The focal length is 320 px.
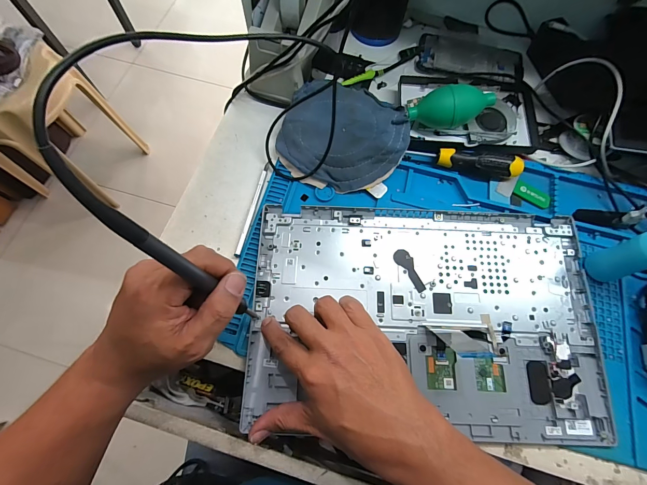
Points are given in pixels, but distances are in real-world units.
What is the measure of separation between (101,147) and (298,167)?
122.8cm

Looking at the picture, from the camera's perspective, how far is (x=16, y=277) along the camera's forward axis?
1.14 metres

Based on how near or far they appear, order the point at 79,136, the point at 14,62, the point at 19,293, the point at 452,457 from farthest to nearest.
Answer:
the point at 79,136 → the point at 19,293 → the point at 14,62 → the point at 452,457

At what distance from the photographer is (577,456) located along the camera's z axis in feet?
1.01

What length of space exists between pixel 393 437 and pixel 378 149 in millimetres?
311

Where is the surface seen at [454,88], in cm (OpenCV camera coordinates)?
(16.0, -18.8, 38.5)

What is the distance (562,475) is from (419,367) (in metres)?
0.16

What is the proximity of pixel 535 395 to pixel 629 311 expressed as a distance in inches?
6.11

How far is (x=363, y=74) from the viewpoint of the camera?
45.4 centimetres

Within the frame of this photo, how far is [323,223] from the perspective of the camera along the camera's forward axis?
37.3 cm

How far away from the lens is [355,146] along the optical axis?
0.40 meters

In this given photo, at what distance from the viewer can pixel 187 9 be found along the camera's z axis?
164.9 cm

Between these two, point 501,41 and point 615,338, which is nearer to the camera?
point 615,338

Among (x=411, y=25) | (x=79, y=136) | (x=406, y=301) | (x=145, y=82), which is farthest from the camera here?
(x=145, y=82)

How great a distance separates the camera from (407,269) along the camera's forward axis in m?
0.36

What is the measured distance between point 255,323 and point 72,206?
1.28m

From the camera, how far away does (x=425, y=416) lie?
0.799ft

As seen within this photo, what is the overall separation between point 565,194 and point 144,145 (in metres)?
1.37

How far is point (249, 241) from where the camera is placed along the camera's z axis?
0.37 meters

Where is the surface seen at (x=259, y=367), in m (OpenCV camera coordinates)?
(-0.065, 0.127, 0.322)

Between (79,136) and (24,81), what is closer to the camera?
(24,81)

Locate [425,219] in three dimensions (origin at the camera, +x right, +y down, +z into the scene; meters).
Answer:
(0.122, -0.027, 0.377)

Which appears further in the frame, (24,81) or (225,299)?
(24,81)
